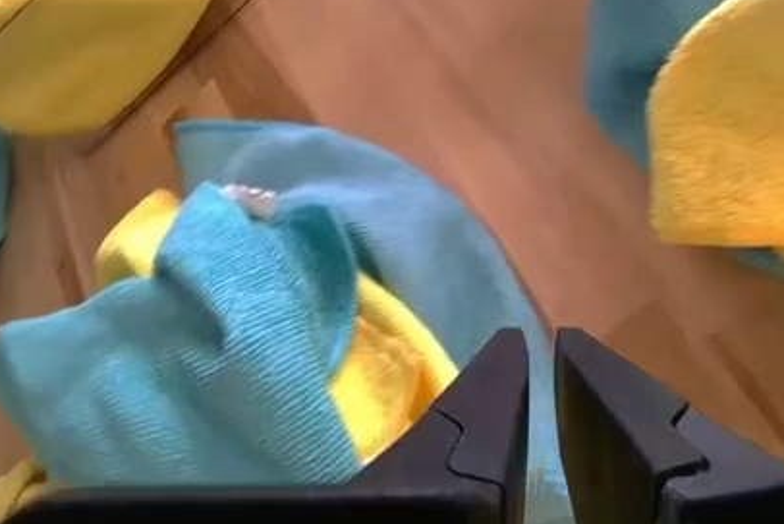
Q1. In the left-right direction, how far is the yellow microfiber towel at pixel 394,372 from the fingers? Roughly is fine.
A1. 4 cm left

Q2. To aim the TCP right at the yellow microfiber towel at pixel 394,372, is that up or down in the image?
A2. down

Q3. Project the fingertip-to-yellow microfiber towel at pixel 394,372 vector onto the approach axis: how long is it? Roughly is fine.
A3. around 9 cm

